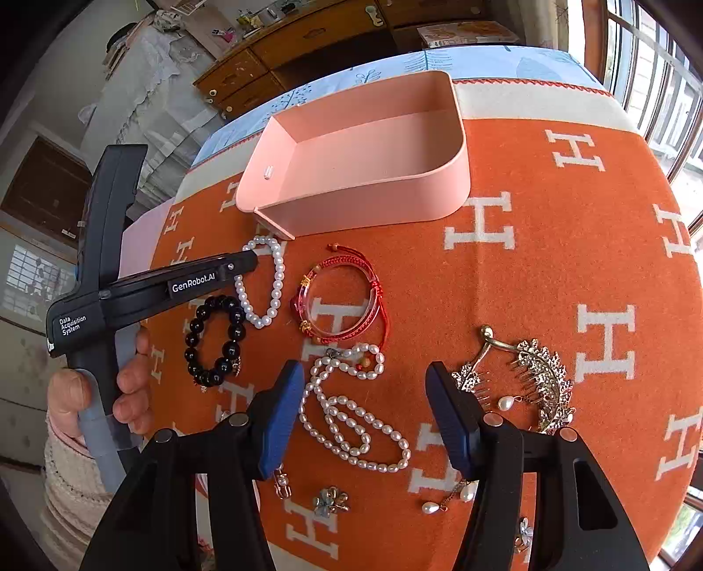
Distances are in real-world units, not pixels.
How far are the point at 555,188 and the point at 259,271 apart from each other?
0.24 meters

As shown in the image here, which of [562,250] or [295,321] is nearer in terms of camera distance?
[562,250]

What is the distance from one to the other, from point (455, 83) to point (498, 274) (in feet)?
0.72

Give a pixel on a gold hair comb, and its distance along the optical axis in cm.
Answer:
(532,378), 11.9 cm

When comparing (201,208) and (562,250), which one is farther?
(201,208)

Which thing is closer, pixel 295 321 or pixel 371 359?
pixel 371 359

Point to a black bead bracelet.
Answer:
[213, 341]

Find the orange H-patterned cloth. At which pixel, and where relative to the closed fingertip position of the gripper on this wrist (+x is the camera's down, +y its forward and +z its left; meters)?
[549,272], offset (-0.054, 0.001, -0.108)

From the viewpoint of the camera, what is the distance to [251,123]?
0.34m

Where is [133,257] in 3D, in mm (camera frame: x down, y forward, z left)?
(-168, 724, 859)

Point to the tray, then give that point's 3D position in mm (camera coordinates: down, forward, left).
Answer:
[365,149], at (-134, 210, -2)

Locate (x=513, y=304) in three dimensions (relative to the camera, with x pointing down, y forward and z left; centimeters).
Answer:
(0.1, 13.6, -8.5)

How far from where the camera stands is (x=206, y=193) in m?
0.31

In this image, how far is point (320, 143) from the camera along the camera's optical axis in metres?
0.24

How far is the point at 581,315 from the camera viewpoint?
0.12 m

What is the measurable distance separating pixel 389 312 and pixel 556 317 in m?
0.10

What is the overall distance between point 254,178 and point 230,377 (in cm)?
17.3

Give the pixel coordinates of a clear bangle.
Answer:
(343, 299)

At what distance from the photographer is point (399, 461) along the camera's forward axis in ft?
0.44

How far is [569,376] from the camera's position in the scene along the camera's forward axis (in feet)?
0.37

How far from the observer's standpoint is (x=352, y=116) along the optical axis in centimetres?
21.4

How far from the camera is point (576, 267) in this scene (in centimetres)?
12.3

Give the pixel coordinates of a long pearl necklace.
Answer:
(352, 422)
